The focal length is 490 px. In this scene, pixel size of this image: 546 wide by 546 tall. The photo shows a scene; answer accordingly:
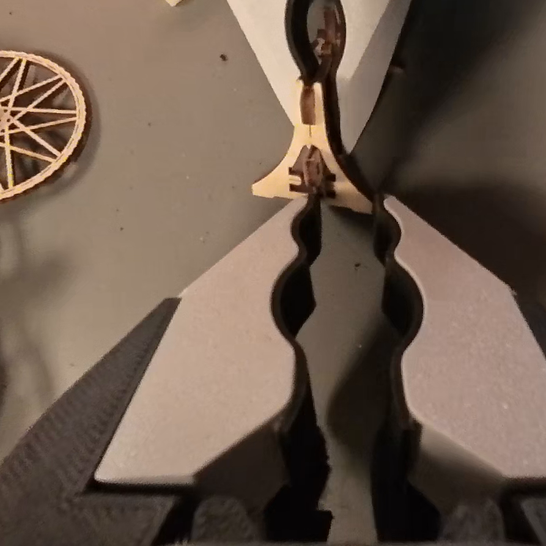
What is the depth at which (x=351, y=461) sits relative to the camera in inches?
5.39

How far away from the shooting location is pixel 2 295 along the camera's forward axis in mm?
184

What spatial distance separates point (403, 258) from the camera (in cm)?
10.2

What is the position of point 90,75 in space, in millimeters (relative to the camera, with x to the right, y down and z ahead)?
(-67, -76, 198)

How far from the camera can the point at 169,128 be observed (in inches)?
7.16

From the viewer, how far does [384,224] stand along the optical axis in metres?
0.123

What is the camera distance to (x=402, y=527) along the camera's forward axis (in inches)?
5.08

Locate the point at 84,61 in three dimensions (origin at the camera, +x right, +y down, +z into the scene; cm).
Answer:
(-7.0, -8.2, 20.1)

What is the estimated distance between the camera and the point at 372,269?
0.148m

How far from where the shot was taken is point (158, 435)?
7.4 centimetres

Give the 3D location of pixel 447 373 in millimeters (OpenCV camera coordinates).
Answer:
(28, 16, 76)

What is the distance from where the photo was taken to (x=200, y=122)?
17.9 cm
